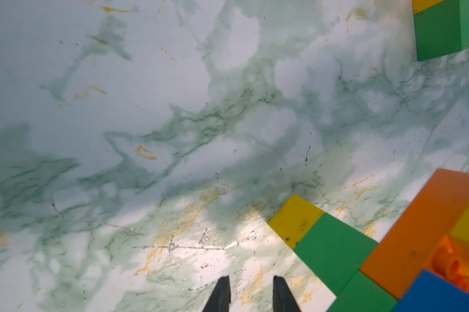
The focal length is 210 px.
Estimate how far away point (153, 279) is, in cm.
14.3
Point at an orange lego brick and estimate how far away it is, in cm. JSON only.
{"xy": [414, 248], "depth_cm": 8.6}
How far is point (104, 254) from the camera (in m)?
0.129
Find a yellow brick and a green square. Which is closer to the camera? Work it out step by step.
Yellow brick: at (297, 217), depth ~ 14.5 cm
Green square: at (334, 248), depth ~ 11.0 cm
Depths: 11.0 < 14.5
Closer to the camera: green square
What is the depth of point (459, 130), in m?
0.231
